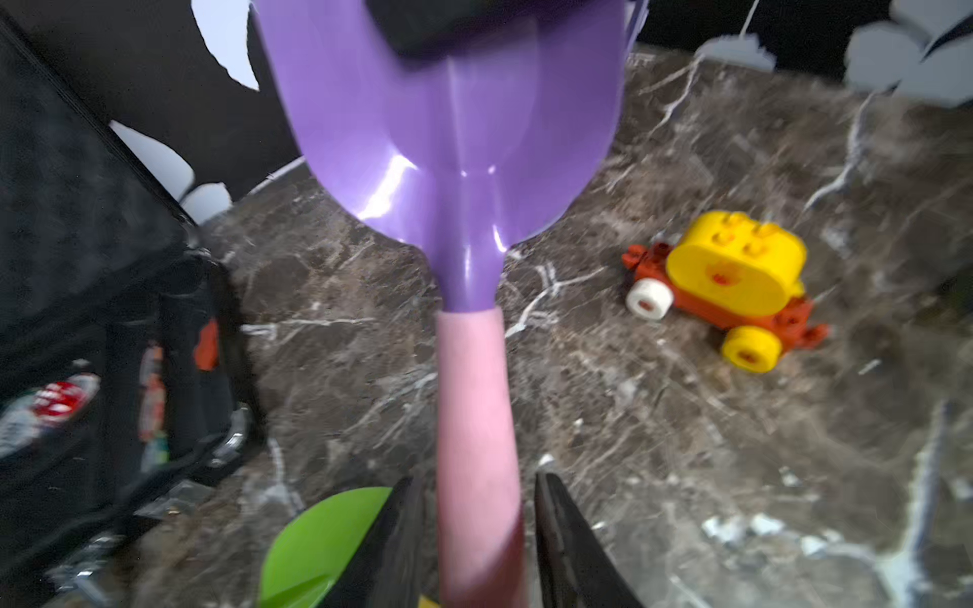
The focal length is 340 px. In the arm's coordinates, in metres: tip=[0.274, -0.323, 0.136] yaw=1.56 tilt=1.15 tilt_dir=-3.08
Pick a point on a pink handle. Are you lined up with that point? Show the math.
Pink handle: at (476, 421)
Where the gripper would land if it went straight down: (478, 487)
Error right in the picture ≈ 0.004 m
Error up in the picture ≈ 0.007 m
Picture right, in the arm's axes = (cos(yaw), sin(yaw)) = (cos(1.56), sin(1.56)) = (0.011, 1.000)
Picture up, in the arm's axes = (-sin(yaw), cos(yaw)) = (-1.000, 0.011)
Move = error right × picture right + error up × picture up = 0.004 × (0.011, 1.000) + 0.007 × (-1.000, 0.011) = (-0.007, 0.004) m
Goal = tip + move = (0.274, -0.323) + (-0.007, 0.004) = (0.267, -0.319) m
Distance to move = √((-0.007)² + 0.004²) = 0.008 m
Lined up (within 0.02 m)? 0.008 < 0.02, so yes
